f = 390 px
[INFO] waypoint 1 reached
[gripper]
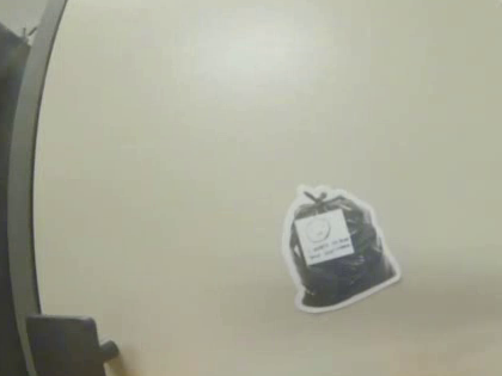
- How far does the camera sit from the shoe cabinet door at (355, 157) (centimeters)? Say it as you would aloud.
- fifteen centimetres
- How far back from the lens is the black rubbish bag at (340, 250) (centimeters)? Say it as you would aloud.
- fourteen centimetres
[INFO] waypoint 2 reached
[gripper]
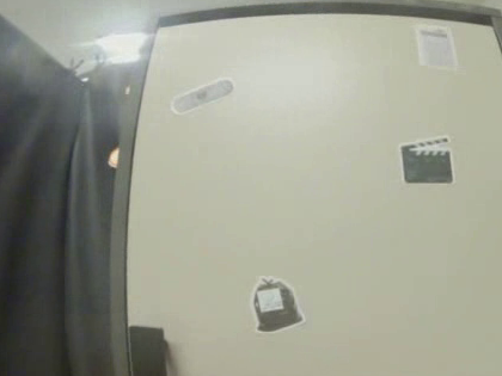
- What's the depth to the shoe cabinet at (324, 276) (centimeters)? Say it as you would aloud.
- twenty-nine centimetres
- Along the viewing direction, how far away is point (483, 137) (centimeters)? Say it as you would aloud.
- twenty-nine centimetres
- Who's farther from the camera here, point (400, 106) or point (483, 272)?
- point (400, 106)
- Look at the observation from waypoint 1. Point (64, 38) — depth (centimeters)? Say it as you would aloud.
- nineteen centimetres
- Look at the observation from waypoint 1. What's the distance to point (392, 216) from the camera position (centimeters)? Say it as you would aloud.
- fourteen centimetres
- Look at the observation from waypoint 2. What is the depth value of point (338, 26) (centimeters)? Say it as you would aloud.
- thirty-four centimetres
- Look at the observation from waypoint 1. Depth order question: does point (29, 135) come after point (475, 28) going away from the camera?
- yes
